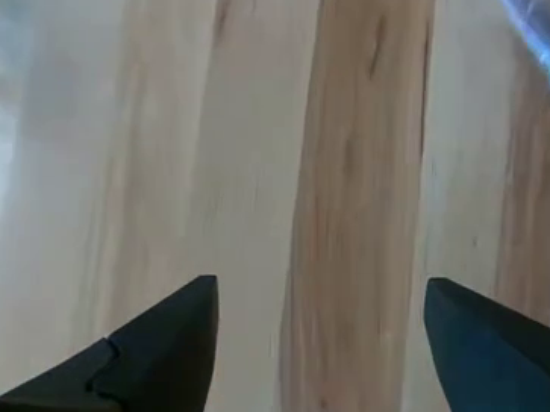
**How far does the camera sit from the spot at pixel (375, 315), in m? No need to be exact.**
Approx. 0.17 m

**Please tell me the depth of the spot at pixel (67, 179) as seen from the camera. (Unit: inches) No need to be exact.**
Approx. 8 in

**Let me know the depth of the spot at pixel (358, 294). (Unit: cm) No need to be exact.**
Approx. 17 cm

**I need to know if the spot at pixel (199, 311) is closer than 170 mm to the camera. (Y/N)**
Y

